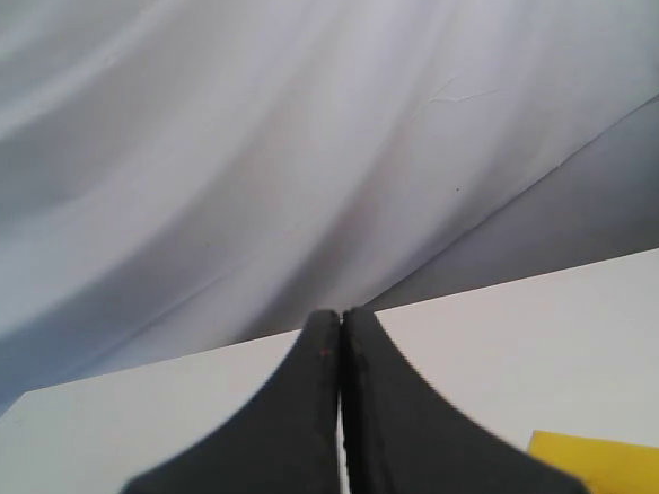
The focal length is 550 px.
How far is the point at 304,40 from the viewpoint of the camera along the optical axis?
0.622 meters

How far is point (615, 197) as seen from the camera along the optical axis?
2.291ft

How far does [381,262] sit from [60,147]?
41.2 cm

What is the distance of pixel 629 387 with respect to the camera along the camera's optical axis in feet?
1.108

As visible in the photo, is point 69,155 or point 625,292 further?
point 69,155

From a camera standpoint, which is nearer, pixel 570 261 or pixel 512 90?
pixel 512 90

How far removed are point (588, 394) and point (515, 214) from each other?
404 millimetres

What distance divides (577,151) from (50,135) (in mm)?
618

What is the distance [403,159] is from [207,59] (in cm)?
25.8

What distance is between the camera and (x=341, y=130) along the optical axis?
66.0cm

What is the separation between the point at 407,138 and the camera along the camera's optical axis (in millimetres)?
666

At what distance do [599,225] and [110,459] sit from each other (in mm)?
614

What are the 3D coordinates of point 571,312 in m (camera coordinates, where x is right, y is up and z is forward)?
(0.183, -0.050, 0.423)

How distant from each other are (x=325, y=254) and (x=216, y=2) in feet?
1.072

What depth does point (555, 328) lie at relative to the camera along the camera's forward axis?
16.25 inches

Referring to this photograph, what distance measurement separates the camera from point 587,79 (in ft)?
2.082

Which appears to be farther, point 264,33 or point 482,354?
point 264,33

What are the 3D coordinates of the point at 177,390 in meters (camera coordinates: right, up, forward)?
(-0.134, -0.127, 0.500)

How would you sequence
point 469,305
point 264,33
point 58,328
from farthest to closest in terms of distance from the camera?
point 58,328
point 264,33
point 469,305

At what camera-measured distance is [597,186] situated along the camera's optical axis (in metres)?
0.694

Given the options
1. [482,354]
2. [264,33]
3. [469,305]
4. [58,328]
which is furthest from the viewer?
[58,328]

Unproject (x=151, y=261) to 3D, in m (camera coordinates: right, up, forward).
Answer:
(-0.224, -0.017, 0.706)

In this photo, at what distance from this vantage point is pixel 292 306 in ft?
2.476
